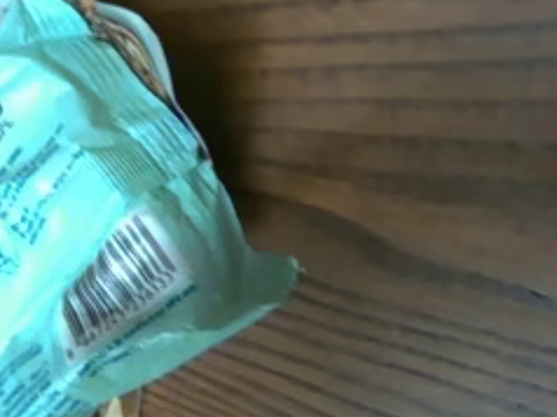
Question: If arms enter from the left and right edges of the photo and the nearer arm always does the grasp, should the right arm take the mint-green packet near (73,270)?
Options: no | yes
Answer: no

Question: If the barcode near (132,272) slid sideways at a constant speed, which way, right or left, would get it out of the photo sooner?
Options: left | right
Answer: left

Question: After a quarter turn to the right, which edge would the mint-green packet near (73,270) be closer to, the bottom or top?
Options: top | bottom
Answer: top

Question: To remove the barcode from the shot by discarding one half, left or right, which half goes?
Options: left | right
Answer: left

